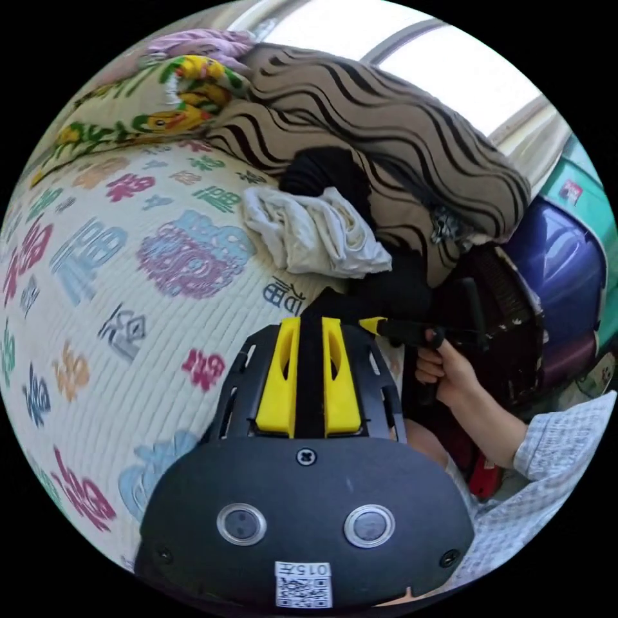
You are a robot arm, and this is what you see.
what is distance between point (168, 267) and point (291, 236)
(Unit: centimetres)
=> 16.6
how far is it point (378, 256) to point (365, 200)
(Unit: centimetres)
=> 24.4
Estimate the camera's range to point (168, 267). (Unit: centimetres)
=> 17.1
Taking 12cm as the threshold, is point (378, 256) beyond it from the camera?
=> yep
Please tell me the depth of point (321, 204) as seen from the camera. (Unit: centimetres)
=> 22.8
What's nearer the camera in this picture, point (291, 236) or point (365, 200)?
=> point (291, 236)
